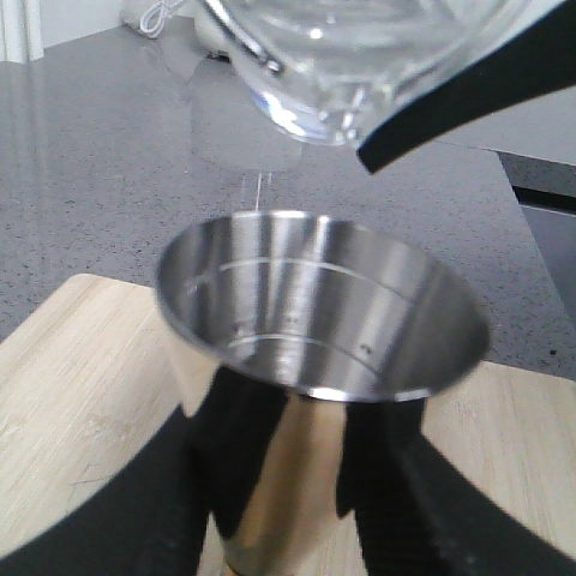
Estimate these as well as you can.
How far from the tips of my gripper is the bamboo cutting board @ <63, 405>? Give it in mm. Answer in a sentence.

Measured at the fingertips, my distance to the bamboo cutting board @ <63, 405> is 160 mm.

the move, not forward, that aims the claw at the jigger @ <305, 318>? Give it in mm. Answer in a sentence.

To face the jigger @ <305, 318> head-on, the hand should translate 3 mm to the right and 25 mm up.

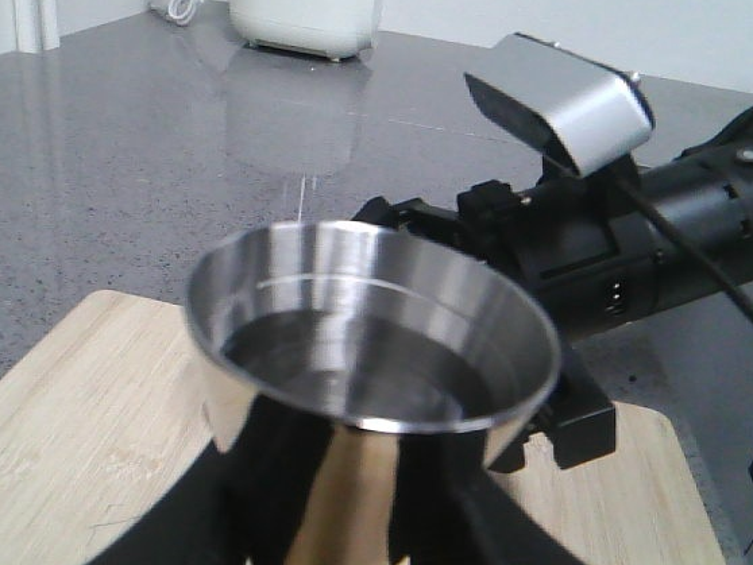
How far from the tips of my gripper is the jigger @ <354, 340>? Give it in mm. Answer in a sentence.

Measured at the fingertips, my distance to the jigger @ <354, 340> is 26 mm.

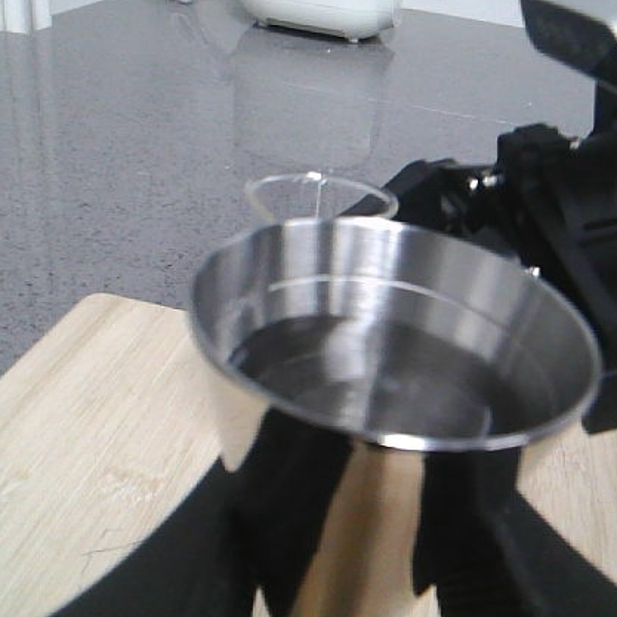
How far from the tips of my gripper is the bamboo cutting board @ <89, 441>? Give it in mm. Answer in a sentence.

Measured at the fingertips, my distance to the bamboo cutting board @ <89, 441> is 163 mm.

